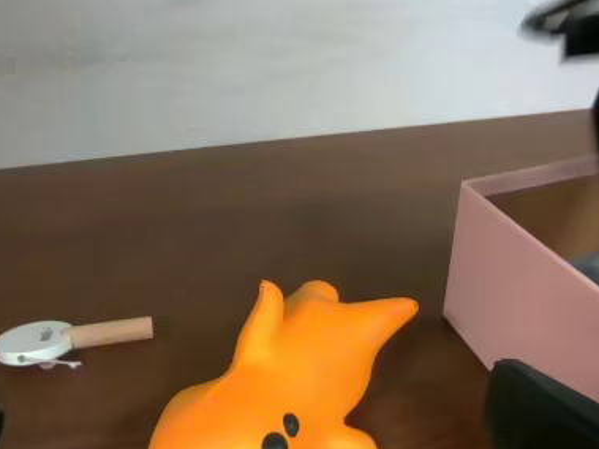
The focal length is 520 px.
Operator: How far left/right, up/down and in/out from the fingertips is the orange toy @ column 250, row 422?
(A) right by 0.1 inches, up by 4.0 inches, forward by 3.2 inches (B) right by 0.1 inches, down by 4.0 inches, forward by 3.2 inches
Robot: (B)
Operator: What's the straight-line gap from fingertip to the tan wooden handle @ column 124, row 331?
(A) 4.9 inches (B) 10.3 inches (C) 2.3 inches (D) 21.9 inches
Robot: (B)
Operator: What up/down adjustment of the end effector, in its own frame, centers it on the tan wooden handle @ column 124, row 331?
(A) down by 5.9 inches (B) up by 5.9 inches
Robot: (A)
